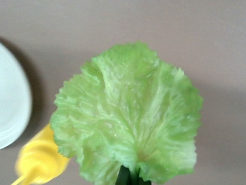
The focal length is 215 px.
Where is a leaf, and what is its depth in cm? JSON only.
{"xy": [128, 116], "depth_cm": 14.5}
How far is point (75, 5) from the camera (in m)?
0.296
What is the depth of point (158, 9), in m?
0.296
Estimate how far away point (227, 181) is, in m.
0.367
